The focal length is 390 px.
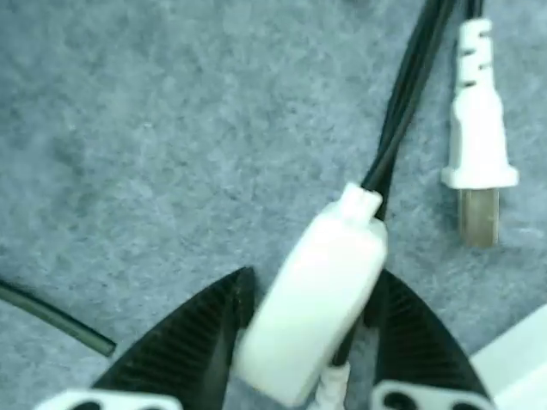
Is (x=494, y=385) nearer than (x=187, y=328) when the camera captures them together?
No

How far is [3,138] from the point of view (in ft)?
0.423

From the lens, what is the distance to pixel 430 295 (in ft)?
0.436

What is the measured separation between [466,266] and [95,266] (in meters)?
0.129

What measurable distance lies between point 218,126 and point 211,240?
0.039m

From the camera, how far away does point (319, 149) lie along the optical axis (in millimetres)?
123

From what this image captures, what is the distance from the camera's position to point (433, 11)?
0.102 metres

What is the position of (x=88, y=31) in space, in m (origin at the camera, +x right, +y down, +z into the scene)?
(-0.055, -0.052, 0.117)

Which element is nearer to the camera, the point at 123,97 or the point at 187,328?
the point at 187,328

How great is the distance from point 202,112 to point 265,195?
33 millimetres

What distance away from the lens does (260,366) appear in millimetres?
106

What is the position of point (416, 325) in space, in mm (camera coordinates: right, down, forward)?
(36, 30, 97)

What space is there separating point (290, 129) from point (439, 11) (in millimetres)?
51

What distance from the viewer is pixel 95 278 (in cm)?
14.3

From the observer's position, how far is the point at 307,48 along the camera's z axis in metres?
0.114

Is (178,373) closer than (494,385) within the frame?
Yes

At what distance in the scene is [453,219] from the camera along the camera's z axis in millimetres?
124
